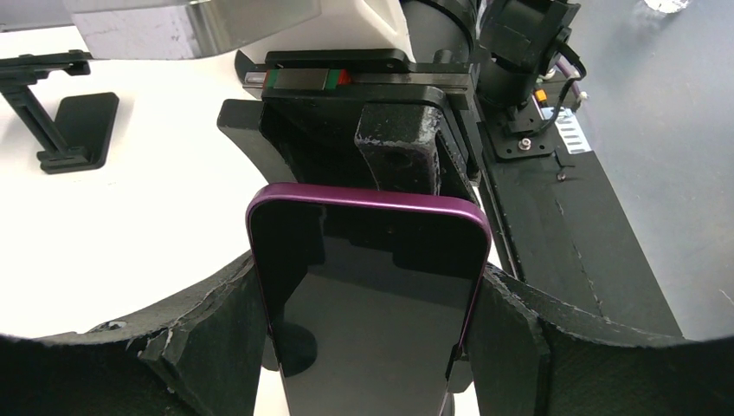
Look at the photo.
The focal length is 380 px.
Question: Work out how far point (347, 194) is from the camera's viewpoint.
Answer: 10.5 cm

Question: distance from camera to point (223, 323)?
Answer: 9.4 cm

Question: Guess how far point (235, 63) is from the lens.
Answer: 49.7 cm

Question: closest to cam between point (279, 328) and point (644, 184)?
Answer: Point (279, 328)

